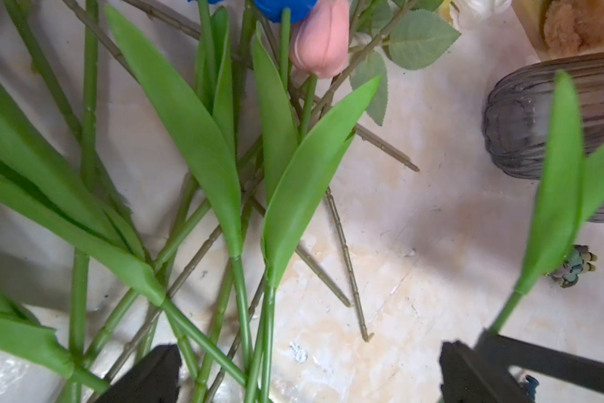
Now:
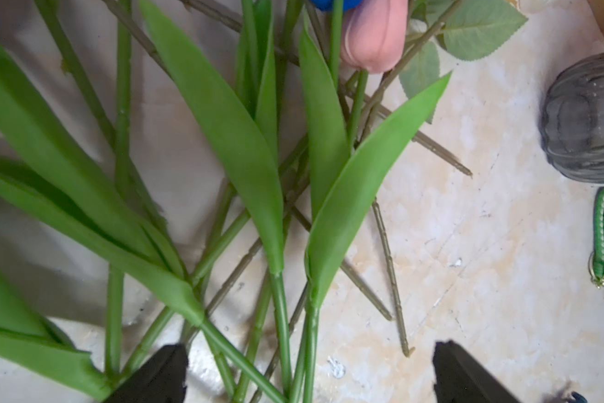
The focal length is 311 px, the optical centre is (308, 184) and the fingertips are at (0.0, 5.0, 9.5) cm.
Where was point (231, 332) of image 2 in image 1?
[195, 318]
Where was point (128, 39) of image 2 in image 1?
[95, 44]
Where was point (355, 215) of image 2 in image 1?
[306, 199]
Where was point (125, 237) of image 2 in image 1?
[88, 220]
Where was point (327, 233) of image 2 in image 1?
[281, 216]
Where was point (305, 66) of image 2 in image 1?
[257, 68]
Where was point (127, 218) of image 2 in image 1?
[90, 203]
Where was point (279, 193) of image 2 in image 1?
[237, 184]
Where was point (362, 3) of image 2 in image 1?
[309, 16]
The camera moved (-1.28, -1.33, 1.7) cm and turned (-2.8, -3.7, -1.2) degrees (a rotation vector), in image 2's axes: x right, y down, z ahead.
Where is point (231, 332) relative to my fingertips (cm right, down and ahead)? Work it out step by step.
Match in image 1: (195, 318)
Lens distortion: small
Corrected for the turn = (195, 318) rotated by (2.8, 3.7, 1.2) degrees = (217, 296)
Shift in y = 296 - 332 = -36 px
Pixels from centre = 296 - 184 = 112 px
Depth = (focal length · move down - pixels from centre · move ahead) / shift = (311 · (-1.33) - 112 · 1.7) / (-36) = (-413.63 - 190.4) / (-36) = -604.03 / (-36) = 16.8 cm
Right of the camera ≈ -4.2 cm
Down from the camera ≈ 7.5 cm
From the fingertips = (right, down, depth) - fingertips = (-4.2, 7.5, 16.8) - (0.0, 5.0, 9.5) = (-4.2, 2.5, 7.3) cm
Between the fingers? no
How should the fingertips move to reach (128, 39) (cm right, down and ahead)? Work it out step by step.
Match in image 1: (95, 44)
Lens distortion: small, but non-square pixels can throw off triangulation
Estimated depth ≈ 13.4 cm
Right of the camera ≈ -7.8 cm
Down from the camera ≈ -5.9 cm
From the fingertips = (right, down, depth) - fingertips = (-7.8, -5.9, 13.4) - (0.0, 5.0, 9.5) = (-7.8, -10.9, 3.9) cm
Between the fingers? no
